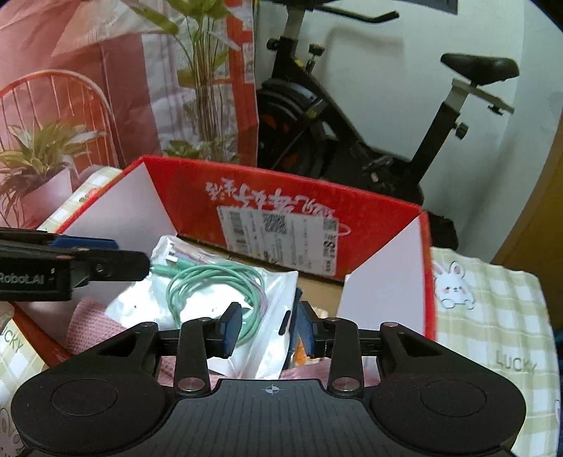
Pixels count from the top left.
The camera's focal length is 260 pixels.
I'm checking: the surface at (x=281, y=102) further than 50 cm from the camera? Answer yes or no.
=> yes
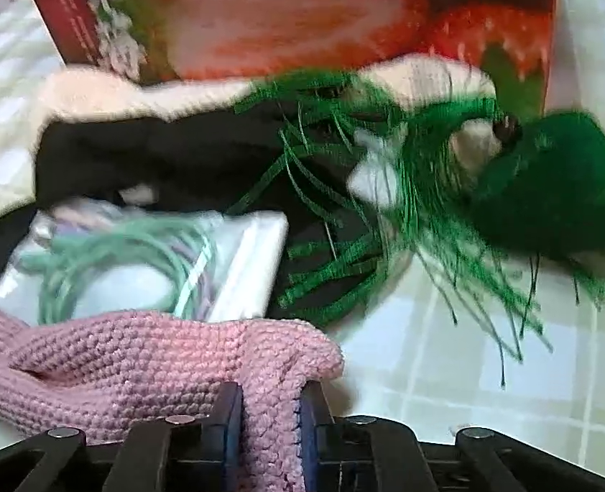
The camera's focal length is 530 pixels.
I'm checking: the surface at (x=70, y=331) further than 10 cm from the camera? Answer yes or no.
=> yes
